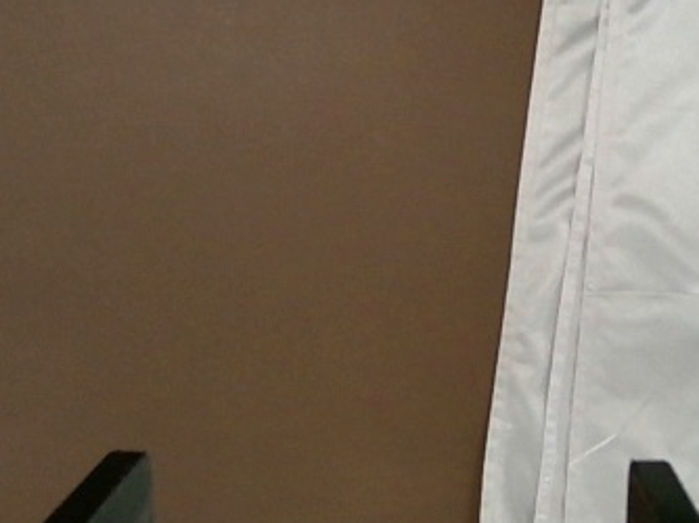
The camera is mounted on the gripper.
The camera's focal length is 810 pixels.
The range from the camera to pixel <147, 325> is 67 centimeters.
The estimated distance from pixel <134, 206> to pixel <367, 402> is 24 centimeters.
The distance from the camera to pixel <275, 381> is 66 centimeters.
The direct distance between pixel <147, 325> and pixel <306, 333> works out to 13 centimeters.
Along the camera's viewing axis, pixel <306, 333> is 64 centimeters out.
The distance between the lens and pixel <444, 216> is 61 centimeters.
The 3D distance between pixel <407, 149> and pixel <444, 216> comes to 6 centimeters.
